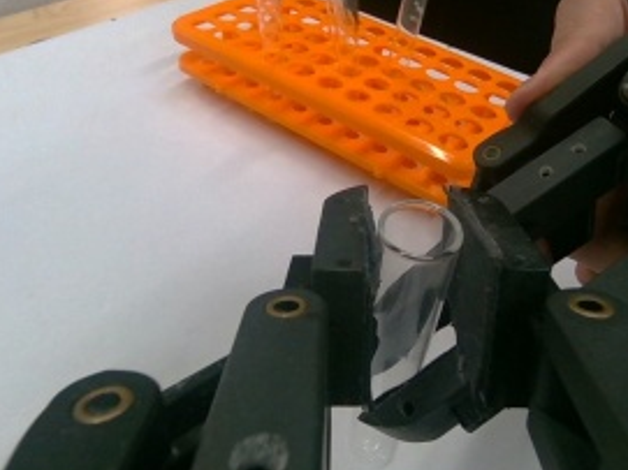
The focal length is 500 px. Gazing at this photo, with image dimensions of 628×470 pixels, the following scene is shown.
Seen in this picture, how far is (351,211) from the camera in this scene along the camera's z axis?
98mm

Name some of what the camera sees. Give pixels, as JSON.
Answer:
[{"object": "clear glass test tube", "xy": [411, 292]}]

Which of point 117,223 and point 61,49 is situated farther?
point 61,49

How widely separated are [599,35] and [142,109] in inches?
12.12

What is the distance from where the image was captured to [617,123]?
126 millimetres

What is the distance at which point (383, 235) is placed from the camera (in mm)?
91

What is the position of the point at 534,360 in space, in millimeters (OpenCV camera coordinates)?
(35, 20, 77)

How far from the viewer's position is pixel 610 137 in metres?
0.123

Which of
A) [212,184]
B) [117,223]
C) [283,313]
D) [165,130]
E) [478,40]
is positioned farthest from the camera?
[478,40]

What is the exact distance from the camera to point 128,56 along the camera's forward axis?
16.36 inches

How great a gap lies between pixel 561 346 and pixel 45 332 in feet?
0.764

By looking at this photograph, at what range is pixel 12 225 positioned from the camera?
0.281 metres

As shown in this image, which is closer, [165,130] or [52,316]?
[52,316]

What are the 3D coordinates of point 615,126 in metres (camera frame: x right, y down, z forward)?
(0.080, -0.029, 0.127)

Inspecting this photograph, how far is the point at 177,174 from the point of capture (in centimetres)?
32.0

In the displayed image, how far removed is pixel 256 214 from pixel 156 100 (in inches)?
5.50

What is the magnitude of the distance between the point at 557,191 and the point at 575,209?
1.2cm

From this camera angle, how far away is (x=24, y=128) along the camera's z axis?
1.115ft
